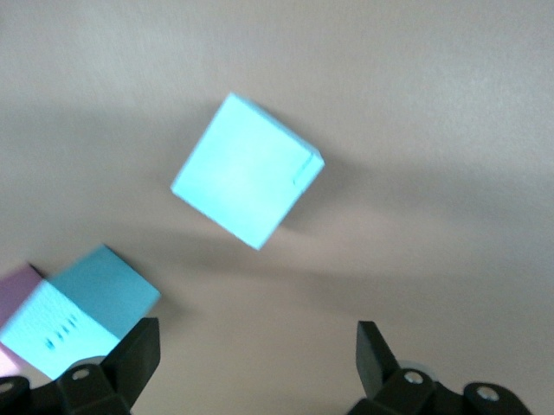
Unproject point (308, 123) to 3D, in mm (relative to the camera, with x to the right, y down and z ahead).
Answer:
(19, -59, 226)

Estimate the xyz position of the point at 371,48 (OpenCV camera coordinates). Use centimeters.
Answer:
(5.8, -10.3, 21.2)

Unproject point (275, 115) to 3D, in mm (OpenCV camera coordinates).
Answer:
(-3, -65, 226)

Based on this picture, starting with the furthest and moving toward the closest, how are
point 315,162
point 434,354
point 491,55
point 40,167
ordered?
point 434,354
point 40,167
point 491,55
point 315,162

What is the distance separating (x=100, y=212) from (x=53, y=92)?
89mm

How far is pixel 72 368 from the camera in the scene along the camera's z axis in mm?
105

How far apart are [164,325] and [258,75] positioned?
20.7 centimetres

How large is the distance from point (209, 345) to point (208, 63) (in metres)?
0.216

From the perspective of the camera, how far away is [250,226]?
0.606 feet

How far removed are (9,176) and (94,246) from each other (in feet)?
0.260

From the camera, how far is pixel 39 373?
294 millimetres

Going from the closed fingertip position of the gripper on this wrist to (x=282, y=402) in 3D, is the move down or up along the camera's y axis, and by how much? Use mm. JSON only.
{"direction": "down", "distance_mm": 103}

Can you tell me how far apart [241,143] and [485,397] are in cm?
14.2

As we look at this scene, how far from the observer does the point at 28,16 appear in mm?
218

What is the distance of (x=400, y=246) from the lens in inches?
9.65

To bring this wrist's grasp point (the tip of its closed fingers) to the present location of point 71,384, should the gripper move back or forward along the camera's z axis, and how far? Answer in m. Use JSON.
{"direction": "back", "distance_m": 0.065}

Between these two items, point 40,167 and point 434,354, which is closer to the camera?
point 40,167

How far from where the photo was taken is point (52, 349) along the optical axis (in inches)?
8.33

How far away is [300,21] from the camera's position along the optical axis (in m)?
0.210

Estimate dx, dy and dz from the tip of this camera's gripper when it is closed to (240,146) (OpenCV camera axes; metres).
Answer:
(-0.010, -0.096, 0.010)

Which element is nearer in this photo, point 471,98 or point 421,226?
point 471,98

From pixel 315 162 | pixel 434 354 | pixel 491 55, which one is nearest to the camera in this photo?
pixel 315 162

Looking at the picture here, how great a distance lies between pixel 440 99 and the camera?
0.713ft

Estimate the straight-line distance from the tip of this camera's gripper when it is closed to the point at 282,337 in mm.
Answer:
114

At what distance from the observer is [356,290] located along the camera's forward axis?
0.256 meters

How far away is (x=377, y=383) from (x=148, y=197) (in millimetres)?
197

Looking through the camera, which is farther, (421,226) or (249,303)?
(249,303)
